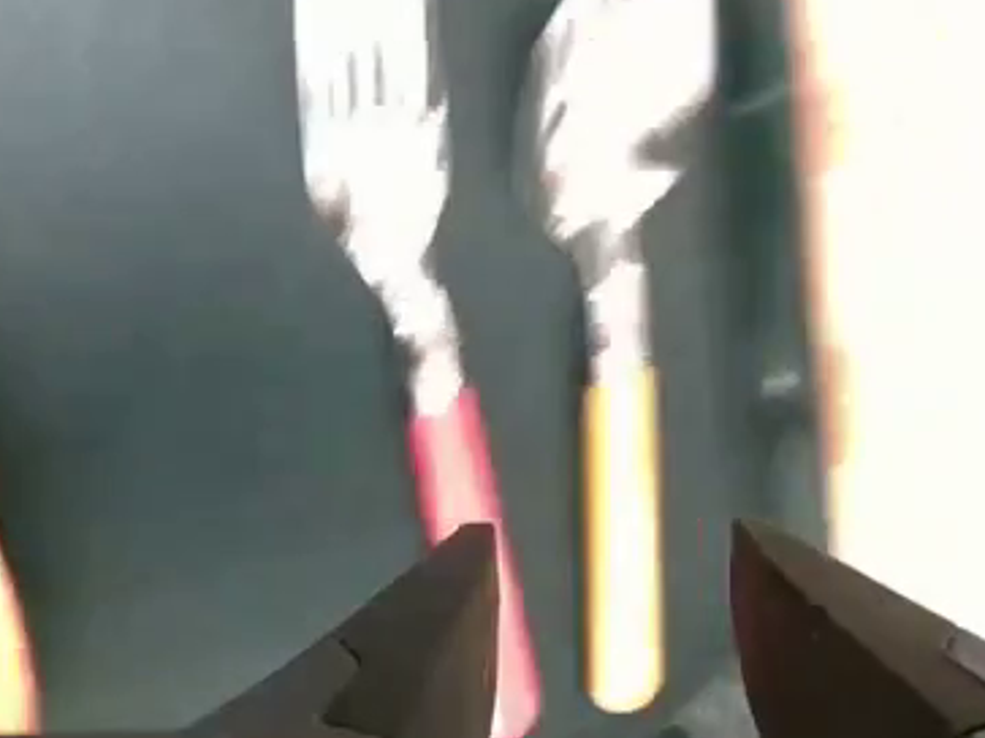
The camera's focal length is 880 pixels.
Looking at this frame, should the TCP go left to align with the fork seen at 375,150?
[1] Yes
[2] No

1

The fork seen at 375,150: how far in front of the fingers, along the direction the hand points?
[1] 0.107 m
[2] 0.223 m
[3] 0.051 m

1

